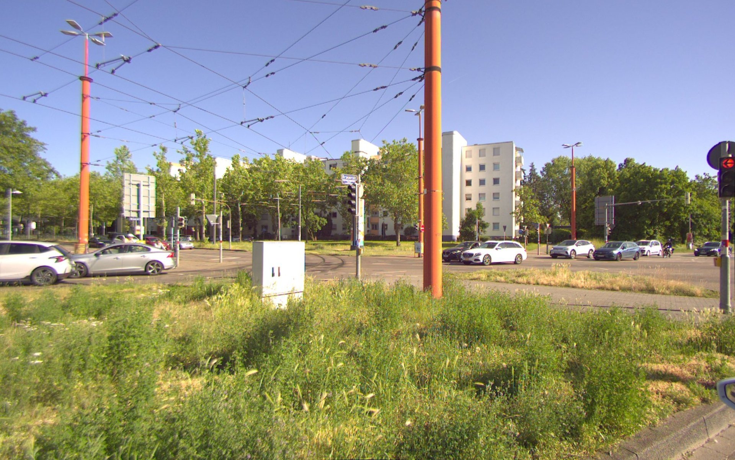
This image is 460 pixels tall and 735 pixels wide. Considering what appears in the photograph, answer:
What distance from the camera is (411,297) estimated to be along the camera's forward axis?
7.66m

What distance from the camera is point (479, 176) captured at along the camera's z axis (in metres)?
73.0

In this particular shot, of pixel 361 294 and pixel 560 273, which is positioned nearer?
pixel 361 294

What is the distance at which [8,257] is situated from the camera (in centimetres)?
1204

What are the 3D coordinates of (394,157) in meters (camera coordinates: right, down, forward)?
(3.68, -10.87, 56.86)

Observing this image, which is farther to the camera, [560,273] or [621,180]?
[621,180]

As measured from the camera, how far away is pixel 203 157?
4590cm

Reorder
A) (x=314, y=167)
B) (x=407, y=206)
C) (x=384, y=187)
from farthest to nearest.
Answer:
(x=314, y=167)
(x=407, y=206)
(x=384, y=187)

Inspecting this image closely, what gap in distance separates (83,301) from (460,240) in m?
60.4

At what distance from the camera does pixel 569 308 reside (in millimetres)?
6956

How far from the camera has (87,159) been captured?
20524 mm

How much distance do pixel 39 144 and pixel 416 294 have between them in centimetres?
7709

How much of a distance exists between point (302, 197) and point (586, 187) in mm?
57226

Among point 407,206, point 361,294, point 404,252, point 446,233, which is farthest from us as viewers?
point 446,233

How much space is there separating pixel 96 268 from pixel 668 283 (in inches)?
729

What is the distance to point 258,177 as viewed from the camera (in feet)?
201

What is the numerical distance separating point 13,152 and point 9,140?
1663 mm

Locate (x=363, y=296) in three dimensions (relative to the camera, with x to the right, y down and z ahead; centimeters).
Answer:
(-14, 136, 838)

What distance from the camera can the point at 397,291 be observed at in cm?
797

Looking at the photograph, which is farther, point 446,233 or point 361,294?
point 446,233

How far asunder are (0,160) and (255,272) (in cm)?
6794

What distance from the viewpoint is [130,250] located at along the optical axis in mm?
16543

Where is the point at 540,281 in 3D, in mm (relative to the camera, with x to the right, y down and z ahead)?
(5814, 1584, 12864)
